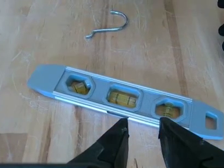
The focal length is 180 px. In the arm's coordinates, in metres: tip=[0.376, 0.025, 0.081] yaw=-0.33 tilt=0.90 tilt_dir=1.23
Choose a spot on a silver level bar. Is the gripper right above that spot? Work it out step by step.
Silver level bar: pixel (124, 99)
Spot straight below the gripper: (135, 157)
Gap right in the picture ≈ -0.013 m
Gap up in the picture ≈ 0.061 m
Picture right, in the arm's axes = (cos(yaw), sin(yaw)) = (cos(-0.33), sin(-0.33)) = (0.946, -0.324)
Picture up, in the arm's axes = (-sin(yaw), cos(yaw)) = (0.324, 0.946)
Move = gap right * picture right + gap up * picture up = -0.013 * (0.946, -0.324) + 0.061 * (0.324, 0.946) = (0.007, 0.062) m
New position = tip + move = (0.376, 0.025) + (0.007, 0.062) = (0.383, 0.087) m
Length of the move = sqrt(0.007^2 + 0.062^2) = 0.062 m
Lined up (within 0.02 m)? 0.062 >= 0.02, so no
